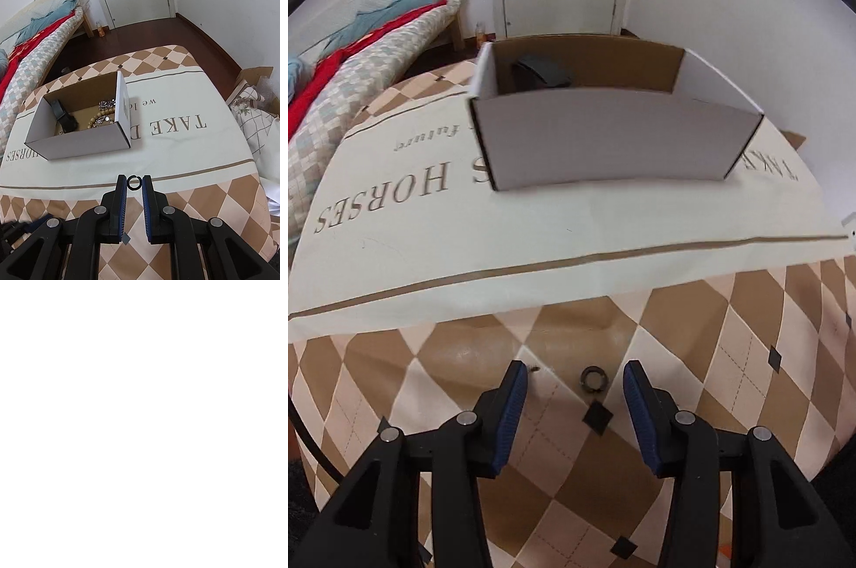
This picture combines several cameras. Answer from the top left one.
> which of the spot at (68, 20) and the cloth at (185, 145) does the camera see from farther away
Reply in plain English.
Ranking the spot at (68, 20) and the cloth at (185, 145) by depth, the farther comes out as the spot at (68, 20).
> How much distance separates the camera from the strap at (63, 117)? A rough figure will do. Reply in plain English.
From where the picture was taken, the strap at (63, 117) is about 27 cm away.
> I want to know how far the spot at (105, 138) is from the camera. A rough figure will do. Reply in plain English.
From where the picture was taken, the spot at (105, 138) is about 22 cm away.
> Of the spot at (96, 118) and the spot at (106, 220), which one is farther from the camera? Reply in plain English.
Of the spot at (106, 220) and the spot at (96, 118), the one with the larger depth is the spot at (96, 118).
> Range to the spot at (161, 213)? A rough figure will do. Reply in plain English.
The spot at (161, 213) appears at a camera distance of 8 cm.
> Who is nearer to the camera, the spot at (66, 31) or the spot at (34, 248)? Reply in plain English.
Looking at the spot at (66, 31) and the spot at (34, 248), the camera sits closer to the spot at (34, 248).
